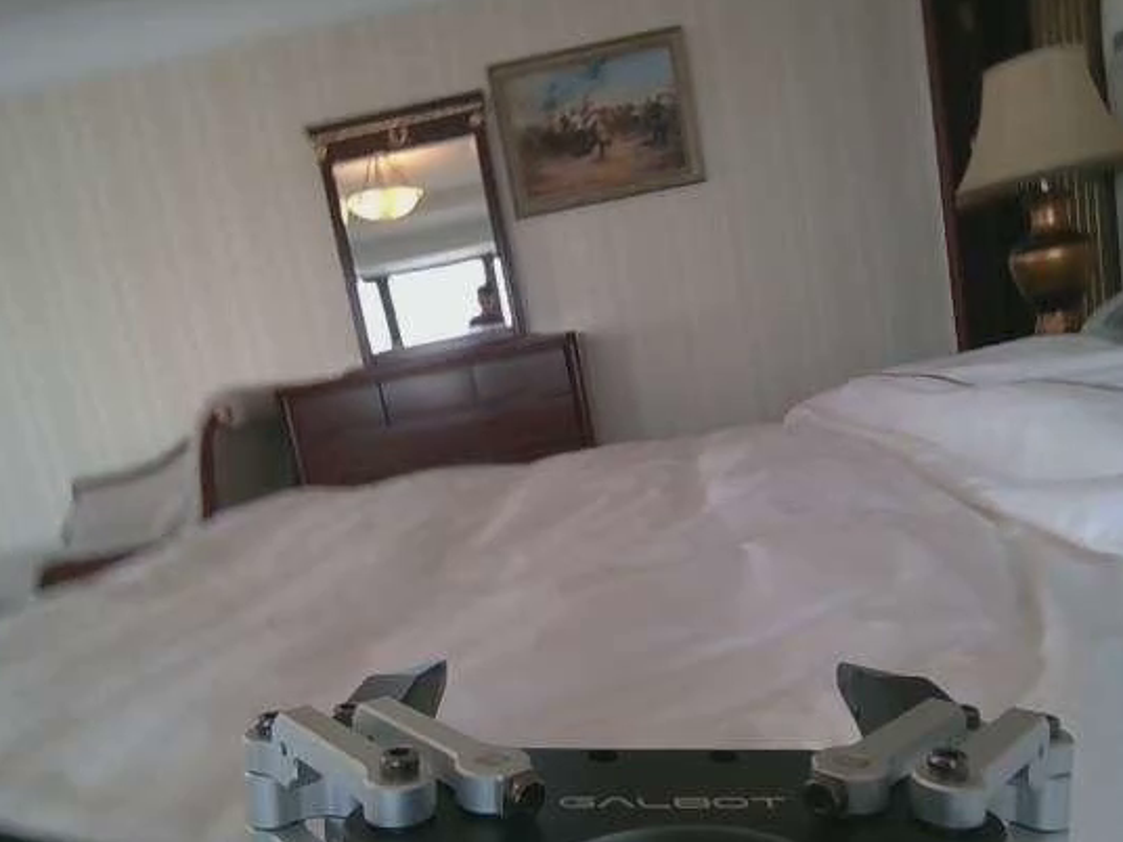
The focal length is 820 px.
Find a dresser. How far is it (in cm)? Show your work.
Position in the image: (503, 399)
Opposite edges: (290, 437), (583, 387)
Size in the image = sqrt((583 - 290)^2 + (437 - 387)^2) = 297 px
Real size ≈ 113.4 cm
Distance from the camera = focal length * real size / size in the image = 820 * 113.4 / 297 = 313.1 cm
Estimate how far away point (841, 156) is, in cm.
335.7
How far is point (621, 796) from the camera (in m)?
0.126
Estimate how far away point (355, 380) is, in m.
3.077
